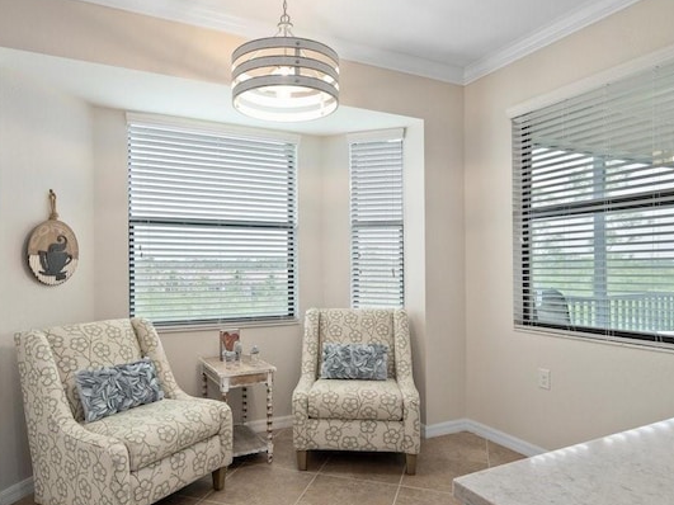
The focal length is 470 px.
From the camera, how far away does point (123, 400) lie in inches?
99.3

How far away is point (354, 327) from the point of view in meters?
3.52

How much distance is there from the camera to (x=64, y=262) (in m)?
2.88

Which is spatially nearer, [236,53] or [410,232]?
[236,53]

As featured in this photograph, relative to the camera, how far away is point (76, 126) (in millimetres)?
3114

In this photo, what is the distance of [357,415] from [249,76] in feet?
6.67

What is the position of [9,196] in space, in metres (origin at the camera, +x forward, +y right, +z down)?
(2.58, -1.83, -0.31)

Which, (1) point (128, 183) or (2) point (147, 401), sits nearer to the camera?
(2) point (147, 401)

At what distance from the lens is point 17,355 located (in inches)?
96.4

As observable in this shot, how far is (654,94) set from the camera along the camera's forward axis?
2533mm

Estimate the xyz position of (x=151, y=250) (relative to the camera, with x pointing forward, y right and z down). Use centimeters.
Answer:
(343, -138, -1)

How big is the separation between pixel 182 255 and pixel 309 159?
133 cm

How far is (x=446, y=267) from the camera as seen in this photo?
3.60 metres

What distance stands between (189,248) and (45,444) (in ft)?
5.45

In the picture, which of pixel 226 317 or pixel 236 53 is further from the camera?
pixel 226 317

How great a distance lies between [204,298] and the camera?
11.7 feet

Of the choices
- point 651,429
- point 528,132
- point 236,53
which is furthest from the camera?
point 528,132

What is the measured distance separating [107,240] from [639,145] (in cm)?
338

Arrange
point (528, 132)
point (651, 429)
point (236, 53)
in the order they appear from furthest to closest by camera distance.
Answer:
point (528, 132) > point (236, 53) > point (651, 429)

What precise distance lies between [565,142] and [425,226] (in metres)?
1.06

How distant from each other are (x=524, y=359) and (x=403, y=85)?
214 cm

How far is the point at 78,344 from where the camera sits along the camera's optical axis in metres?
2.59

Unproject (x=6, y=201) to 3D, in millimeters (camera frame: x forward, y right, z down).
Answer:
(2565, -1838, -284)
